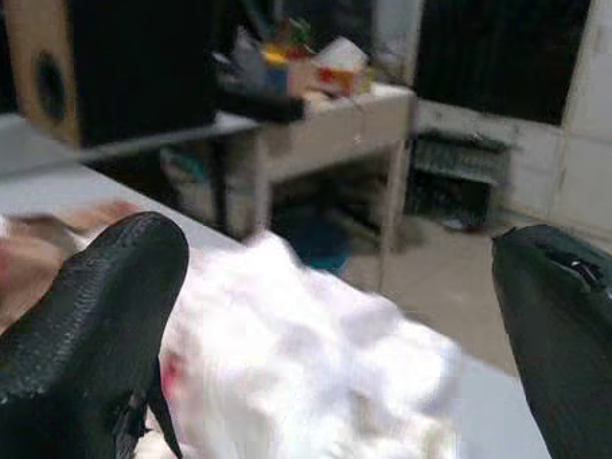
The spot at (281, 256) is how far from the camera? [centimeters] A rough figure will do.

Its depth is about 42 centimeters.

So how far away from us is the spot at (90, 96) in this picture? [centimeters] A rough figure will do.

That's 79 centimeters.

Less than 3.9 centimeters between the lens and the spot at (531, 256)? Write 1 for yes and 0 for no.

0

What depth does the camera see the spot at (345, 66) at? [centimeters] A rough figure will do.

Estimated at 125 centimeters.

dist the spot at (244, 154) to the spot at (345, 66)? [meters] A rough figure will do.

Around 0.36 meters.

